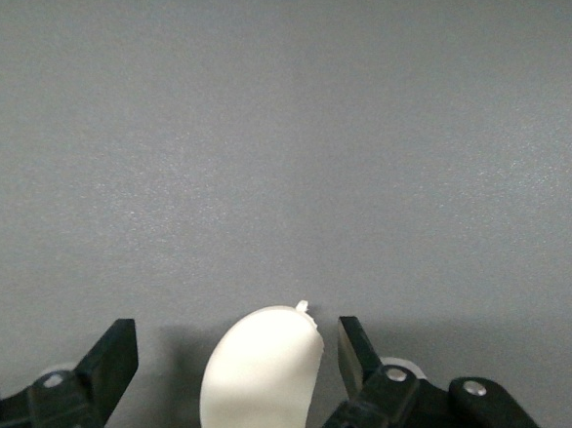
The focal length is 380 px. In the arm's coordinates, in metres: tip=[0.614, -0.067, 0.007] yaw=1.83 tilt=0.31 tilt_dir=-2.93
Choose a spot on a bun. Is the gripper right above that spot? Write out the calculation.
Bun: pixel (262, 370)
Going straight down, the gripper lands at: (238, 344)
Offset right in the image ≈ 0.009 m
Offset up in the image ≈ -0.008 m
Image right, in the arm's axes = (cos(yaw), sin(yaw)) = (cos(1.83), sin(1.83)) = (-0.256, 0.967)
Image up, in the arm's axes = (-sin(yaw), cos(yaw)) = (-0.967, -0.256)
Move = offset right · image right + offset up · image up = 0.009 · (-0.256, 0.967) + (-0.008) · (-0.967, -0.256) = (0.005, 0.011) m
Goal = tip + move = (0.614, -0.067) + (0.005, 0.011) = (0.619, -0.056) m
Length of the move = √(0.005² + 0.011²) = 0.012 m
Lined up (within 0.02 m)? 0.012 < 0.02, so yes
